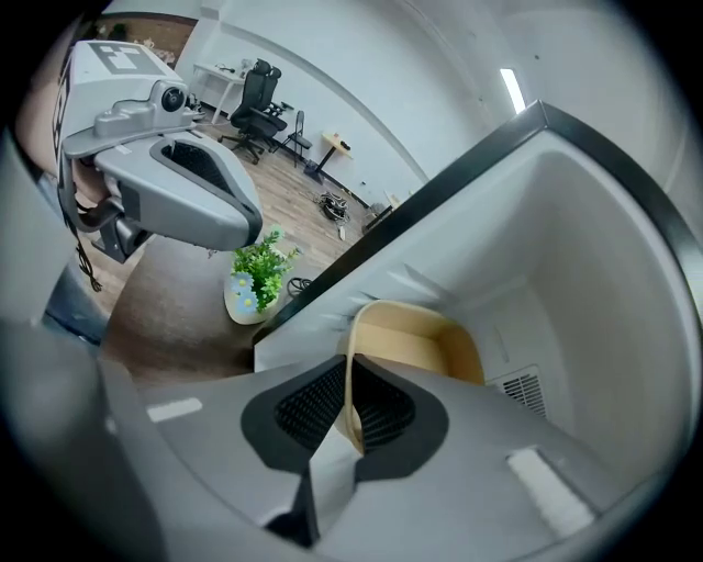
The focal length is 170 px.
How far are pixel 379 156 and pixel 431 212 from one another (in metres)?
3.392

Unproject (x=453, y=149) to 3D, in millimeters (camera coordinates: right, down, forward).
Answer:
(1959, -2437, 2458)

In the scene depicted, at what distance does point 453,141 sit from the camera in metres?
2.315

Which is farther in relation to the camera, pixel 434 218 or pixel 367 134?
pixel 367 134

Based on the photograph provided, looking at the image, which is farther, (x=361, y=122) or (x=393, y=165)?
(x=393, y=165)

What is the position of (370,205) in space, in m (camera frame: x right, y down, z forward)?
(0.428, -1.568, 3.541)

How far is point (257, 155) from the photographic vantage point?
1844 millimetres

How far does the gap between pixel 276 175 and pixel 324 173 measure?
121.0cm

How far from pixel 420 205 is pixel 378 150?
3353 millimetres

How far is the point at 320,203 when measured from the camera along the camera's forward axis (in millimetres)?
2309

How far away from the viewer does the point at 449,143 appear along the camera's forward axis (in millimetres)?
2358

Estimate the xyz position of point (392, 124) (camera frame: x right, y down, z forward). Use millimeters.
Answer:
(691, -2548, 2183)

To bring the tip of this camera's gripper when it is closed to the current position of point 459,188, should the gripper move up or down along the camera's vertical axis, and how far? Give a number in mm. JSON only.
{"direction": "up", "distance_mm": 109}

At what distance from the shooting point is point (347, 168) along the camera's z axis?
9.336 ft

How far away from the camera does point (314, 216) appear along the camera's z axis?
206.2 cm

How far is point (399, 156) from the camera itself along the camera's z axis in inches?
104.84

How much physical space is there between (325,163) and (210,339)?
10.842 ft

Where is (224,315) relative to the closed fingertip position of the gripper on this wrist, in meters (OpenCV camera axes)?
(-0.275, 0.035, 0.206)

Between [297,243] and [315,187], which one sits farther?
[315,187]

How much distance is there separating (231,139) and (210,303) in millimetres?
2664

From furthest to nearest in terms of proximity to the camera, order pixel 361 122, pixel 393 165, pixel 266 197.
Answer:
pixel 393 165, pixel 361 122, pixel 266 197

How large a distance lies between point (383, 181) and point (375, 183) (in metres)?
0.185

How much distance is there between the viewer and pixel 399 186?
10.410 feet

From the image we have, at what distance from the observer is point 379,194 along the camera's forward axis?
3.337 metres

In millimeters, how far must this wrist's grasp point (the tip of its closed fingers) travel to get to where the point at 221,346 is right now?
327

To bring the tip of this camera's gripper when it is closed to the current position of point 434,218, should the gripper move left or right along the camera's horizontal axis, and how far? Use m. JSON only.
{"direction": "right", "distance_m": 0.062}

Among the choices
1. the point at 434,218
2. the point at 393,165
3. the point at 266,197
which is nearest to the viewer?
the point at 434,218
